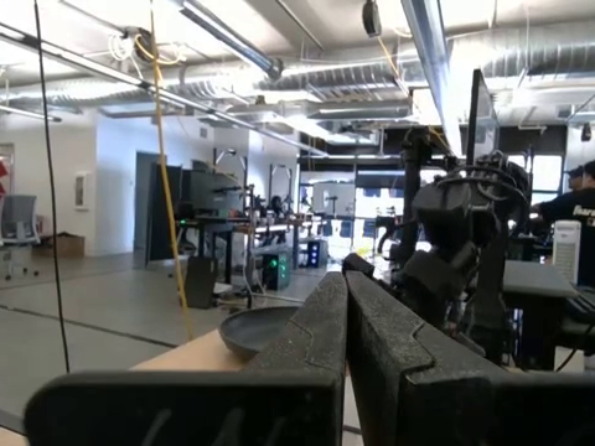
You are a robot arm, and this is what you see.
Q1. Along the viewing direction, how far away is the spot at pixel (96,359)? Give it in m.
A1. Looks like 2.6 m.

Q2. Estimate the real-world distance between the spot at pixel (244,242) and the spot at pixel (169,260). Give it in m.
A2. Close to 1.5 m.

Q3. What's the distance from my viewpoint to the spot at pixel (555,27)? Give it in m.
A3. I'd say 3.2 m.

